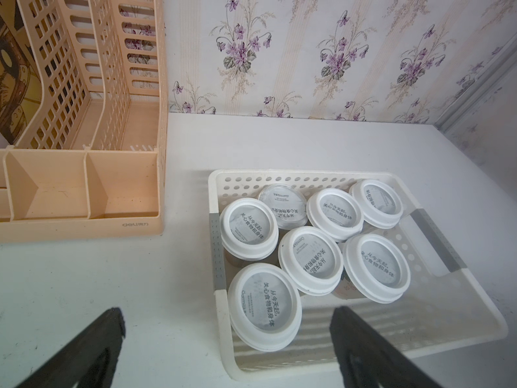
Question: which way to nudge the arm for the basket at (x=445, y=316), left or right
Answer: The lateral correction needed for the basket at (x=445, y=316) is to the right.

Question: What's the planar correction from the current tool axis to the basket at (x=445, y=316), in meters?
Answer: In the gripper's own frame, pointing the fingers straight at the basket at (x=445, y=316) calls for a shift of 0.262 m to the right and 0.157 m down.

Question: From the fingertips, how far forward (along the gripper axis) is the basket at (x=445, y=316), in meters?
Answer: The axial distance from the jaws to the basket at (x=445, y=316) is 0.112 m.

